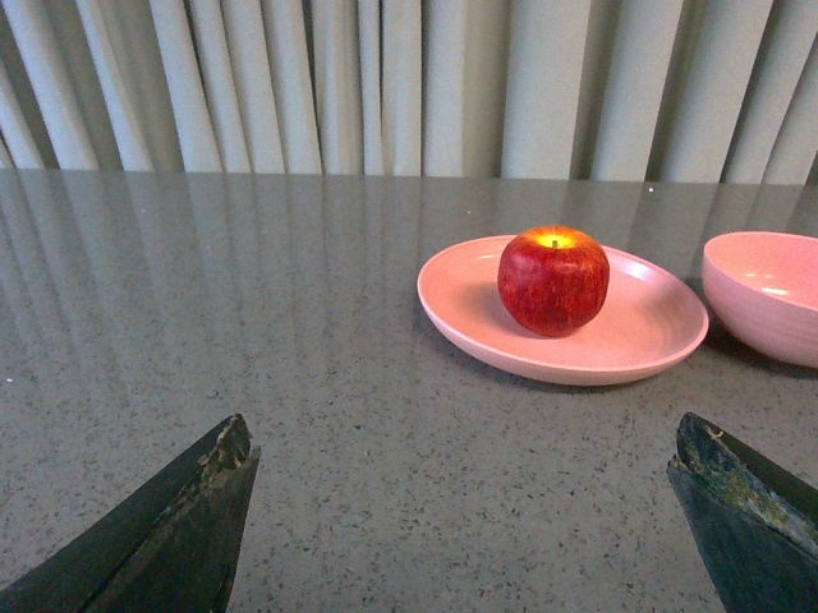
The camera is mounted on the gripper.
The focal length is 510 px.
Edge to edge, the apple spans 68 millimetres.
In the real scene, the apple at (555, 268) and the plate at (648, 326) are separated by 99 millimetres, point to point.
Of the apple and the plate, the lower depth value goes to the apple.
